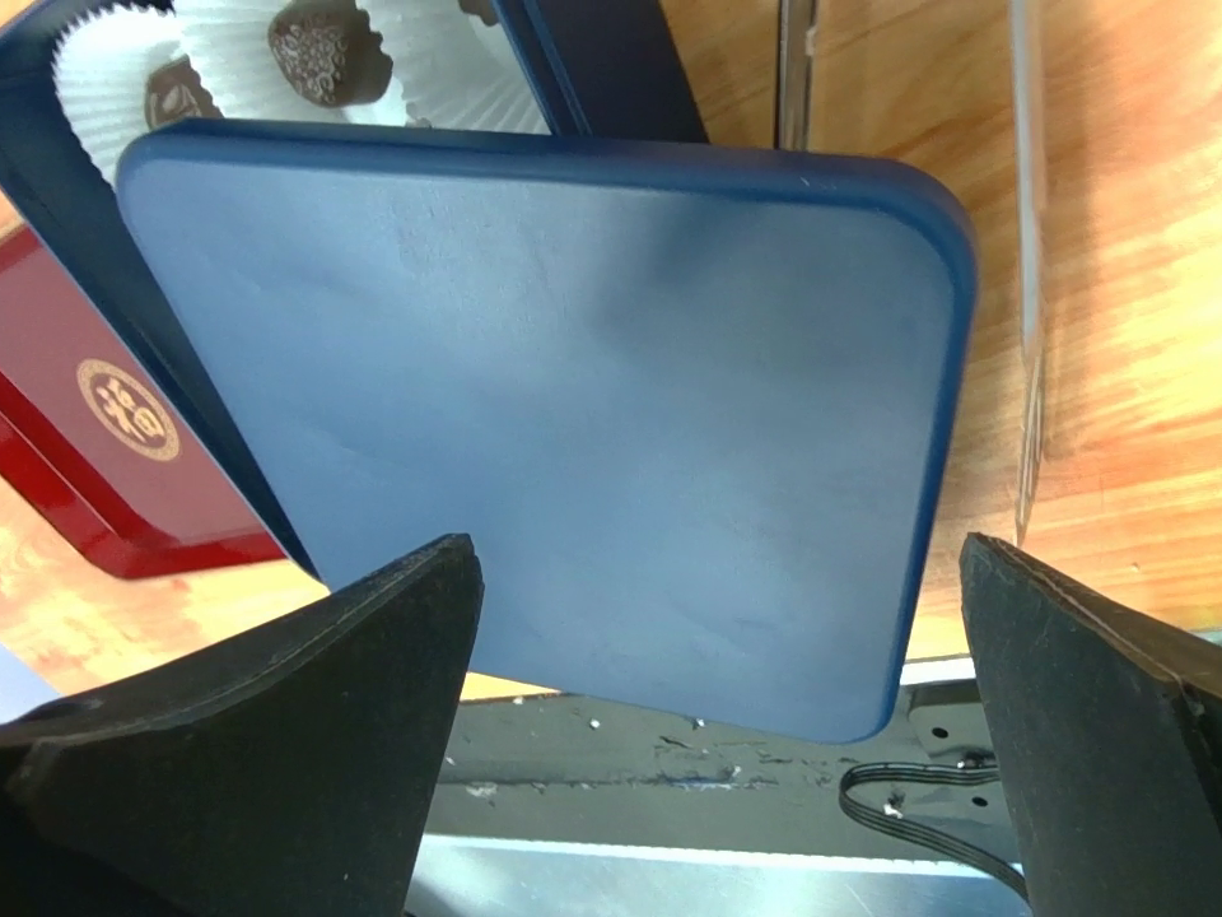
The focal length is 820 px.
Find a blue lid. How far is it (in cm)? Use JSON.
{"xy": [591, 352], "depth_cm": 17.3}
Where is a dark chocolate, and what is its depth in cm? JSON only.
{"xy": [325, 42], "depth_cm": 21.1}
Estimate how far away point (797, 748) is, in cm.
35.0
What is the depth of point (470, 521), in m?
0.224
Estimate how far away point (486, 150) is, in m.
0.152
